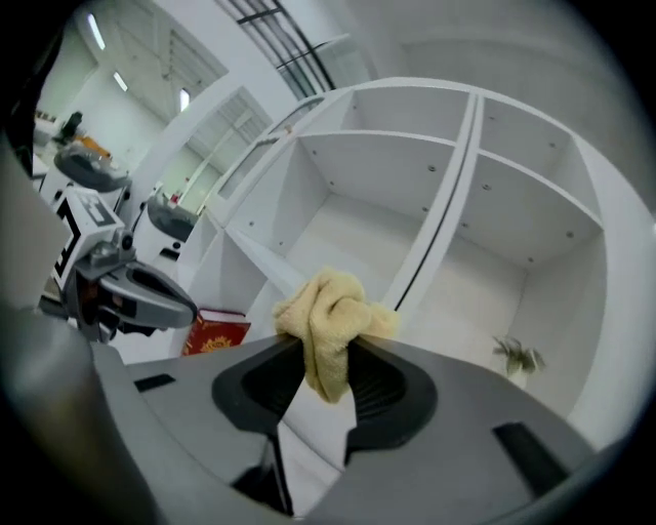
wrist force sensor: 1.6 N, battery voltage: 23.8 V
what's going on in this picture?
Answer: a gripper's black fingers hold a yellow cloth in front of a white shelving unit, with a red book and a small plant nearby.
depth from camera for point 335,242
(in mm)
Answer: 479
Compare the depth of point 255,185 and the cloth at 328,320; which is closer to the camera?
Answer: cloth at 328,320
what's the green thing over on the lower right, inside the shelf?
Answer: a small plant
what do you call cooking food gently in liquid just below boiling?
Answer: simmering
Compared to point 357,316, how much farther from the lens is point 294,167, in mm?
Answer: 303
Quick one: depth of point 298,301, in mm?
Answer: 109
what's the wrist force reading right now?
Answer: 1.6 N
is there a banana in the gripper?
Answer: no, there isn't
